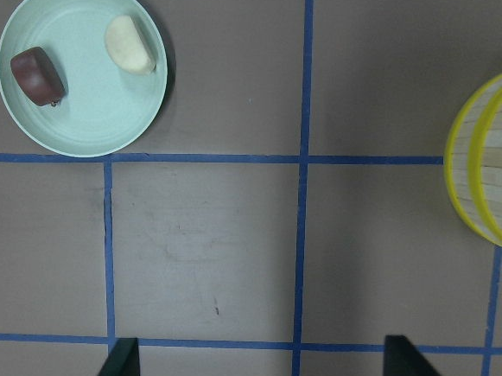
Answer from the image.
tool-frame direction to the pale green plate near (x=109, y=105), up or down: up
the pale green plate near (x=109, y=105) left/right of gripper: left
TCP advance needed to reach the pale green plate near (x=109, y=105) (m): 0.338
